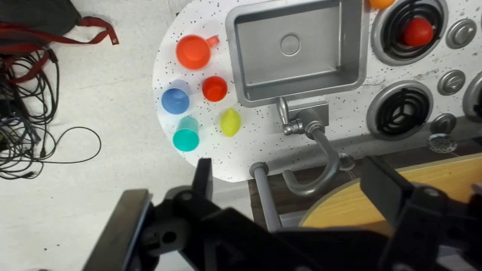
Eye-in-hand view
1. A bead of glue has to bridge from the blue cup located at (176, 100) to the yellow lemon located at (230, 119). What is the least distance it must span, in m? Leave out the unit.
0.07
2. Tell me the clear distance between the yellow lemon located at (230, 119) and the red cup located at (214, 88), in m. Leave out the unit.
0.03
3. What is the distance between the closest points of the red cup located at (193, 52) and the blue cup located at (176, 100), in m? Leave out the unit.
0.03
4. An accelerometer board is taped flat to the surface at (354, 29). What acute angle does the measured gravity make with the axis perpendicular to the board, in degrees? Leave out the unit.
81
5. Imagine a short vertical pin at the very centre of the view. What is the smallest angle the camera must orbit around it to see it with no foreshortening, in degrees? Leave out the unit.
64
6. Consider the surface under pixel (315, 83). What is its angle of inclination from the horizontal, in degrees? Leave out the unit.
81
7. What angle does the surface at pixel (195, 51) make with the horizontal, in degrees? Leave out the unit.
4
